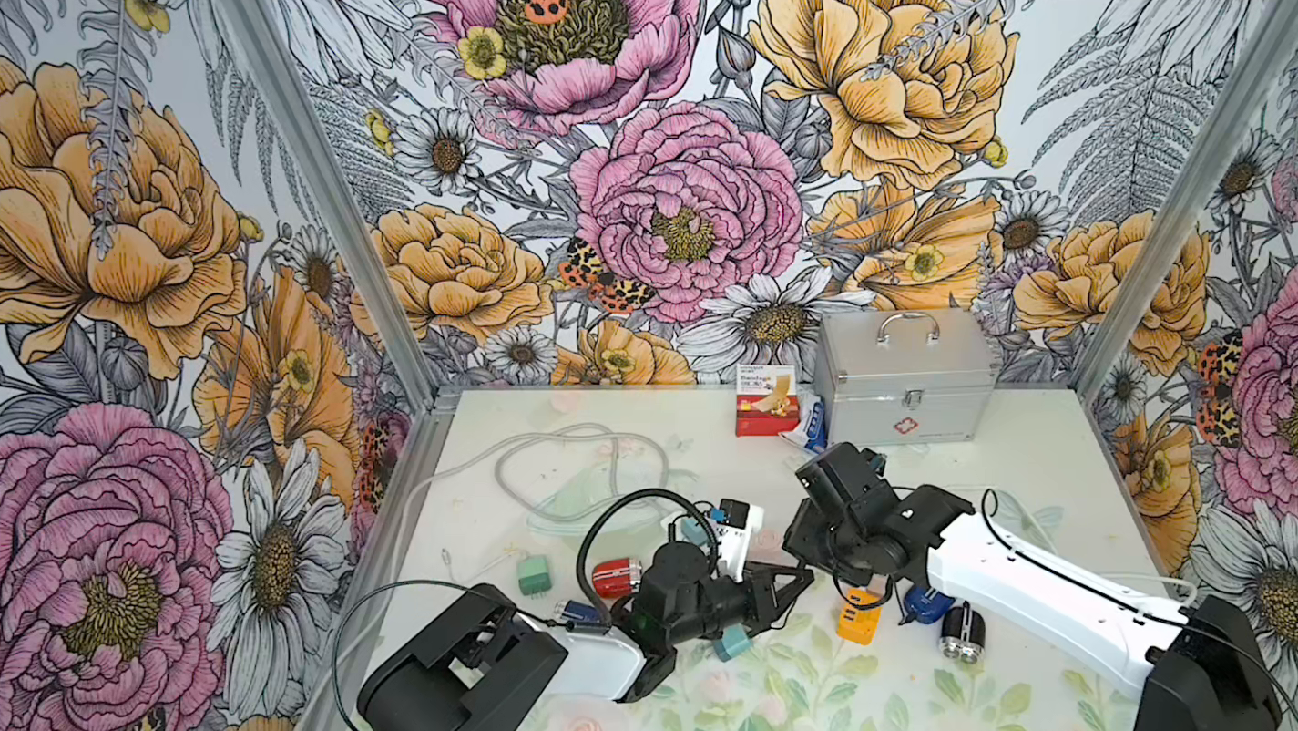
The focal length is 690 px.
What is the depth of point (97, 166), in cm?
61.9
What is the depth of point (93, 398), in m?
0.618
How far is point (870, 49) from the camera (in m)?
0.849
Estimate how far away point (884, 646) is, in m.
0.950
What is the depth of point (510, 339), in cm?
119.7
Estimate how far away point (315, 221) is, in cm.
95.2
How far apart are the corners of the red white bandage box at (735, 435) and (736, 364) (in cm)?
13.6
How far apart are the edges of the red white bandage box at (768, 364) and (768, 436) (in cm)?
14.0
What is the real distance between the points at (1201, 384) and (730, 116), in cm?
75.2
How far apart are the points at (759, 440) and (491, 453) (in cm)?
44.7
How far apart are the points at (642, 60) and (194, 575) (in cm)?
78.0
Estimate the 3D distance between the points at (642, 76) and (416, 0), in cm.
26.9
